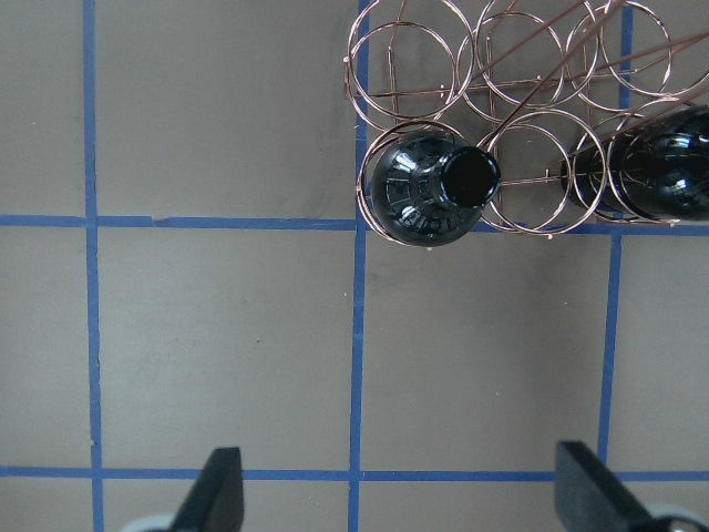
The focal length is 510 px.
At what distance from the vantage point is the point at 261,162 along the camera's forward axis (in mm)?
460

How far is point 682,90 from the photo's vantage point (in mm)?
461

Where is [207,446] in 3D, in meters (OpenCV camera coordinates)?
(-0.145, 0.173, 0.483)

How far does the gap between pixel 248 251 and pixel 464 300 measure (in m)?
0.204

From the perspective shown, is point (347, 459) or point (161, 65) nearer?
point (161, 65)

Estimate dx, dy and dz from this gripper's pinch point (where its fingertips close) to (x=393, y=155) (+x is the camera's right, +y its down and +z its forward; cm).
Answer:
(0.9, -12.4, 14.7)

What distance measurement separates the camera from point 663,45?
1.481ft

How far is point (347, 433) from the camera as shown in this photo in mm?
484

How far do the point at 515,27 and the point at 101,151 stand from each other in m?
0.385

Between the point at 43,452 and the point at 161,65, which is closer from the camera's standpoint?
the point at 161,65

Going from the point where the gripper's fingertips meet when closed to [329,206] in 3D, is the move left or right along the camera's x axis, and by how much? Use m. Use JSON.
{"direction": "left", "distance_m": 0.040}

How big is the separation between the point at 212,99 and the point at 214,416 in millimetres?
291

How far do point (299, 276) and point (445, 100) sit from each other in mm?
207

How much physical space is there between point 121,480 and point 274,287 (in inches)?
9.32

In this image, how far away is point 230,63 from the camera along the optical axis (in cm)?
45.2

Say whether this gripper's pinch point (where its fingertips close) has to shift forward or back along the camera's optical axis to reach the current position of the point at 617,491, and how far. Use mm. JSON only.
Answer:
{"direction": "back", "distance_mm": 44}

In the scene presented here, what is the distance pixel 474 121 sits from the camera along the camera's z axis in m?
0.461

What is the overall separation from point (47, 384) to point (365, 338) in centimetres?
29.9

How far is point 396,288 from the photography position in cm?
47.2

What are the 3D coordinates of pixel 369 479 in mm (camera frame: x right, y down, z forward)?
(8, 207, 488)

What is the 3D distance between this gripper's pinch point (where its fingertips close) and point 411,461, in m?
0.354

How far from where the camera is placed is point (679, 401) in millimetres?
486

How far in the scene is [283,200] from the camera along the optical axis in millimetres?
464

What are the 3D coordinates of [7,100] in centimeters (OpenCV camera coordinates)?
(-31.4, -14.4, 45.1)
